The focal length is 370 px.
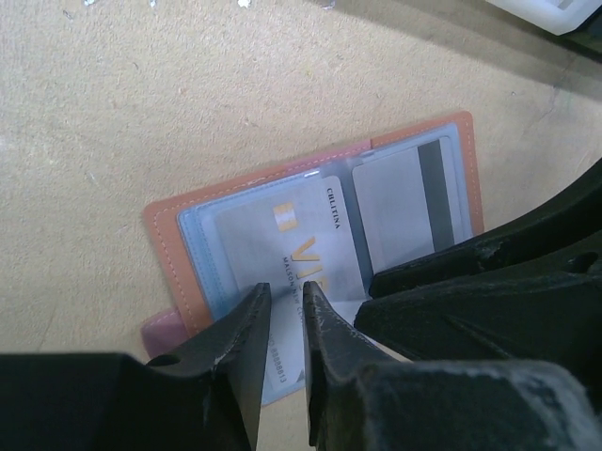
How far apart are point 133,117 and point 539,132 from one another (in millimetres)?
218

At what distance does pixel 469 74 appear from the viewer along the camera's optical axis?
18.7 centimetres

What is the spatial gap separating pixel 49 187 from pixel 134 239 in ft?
0.11

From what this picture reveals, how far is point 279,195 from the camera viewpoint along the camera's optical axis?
0.505 ft

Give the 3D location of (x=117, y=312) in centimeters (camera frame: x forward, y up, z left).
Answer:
(13.9, -3.2, 7.2)

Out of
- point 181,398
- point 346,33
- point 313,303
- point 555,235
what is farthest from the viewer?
point 346,33

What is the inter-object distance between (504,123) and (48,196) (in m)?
0.22

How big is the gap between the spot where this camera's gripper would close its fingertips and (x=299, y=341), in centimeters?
3.1

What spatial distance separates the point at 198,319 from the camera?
0.497 ft

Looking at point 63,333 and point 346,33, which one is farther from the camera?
point 346,33

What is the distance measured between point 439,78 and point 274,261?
0.12 metres

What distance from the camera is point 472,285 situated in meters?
0.12

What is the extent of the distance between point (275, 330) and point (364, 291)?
4.5cm

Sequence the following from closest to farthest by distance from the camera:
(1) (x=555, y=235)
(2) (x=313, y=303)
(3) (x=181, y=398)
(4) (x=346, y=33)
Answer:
(3) (x=181, y=398) → (2) (x=313, y=303) → (1) (x=555, y=235) → (4) (x=346, y=33)

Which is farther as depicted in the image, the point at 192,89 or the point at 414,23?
the point at 414,23

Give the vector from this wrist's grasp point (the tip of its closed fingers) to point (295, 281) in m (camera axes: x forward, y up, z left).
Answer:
(0.011, 0.002, -0.004)

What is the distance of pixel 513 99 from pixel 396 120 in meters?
0.08

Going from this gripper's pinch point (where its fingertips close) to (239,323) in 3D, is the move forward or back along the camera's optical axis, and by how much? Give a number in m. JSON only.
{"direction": "back", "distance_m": 0.052}

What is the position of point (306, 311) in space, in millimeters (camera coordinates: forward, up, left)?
(109, -25, 0)

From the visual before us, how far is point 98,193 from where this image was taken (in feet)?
0.43

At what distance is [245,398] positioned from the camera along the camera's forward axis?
0.08 meters

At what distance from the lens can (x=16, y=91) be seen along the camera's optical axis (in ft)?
0.38

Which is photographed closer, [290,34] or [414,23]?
[290,34]

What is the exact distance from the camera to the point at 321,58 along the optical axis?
0.15 m

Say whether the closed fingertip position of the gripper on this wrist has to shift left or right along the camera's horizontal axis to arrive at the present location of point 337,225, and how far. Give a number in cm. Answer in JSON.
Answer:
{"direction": "right", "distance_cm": 2.2}

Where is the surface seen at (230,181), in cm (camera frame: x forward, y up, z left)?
(14.8, 1.9, 3.0)

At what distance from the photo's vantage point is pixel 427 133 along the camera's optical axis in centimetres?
18.0
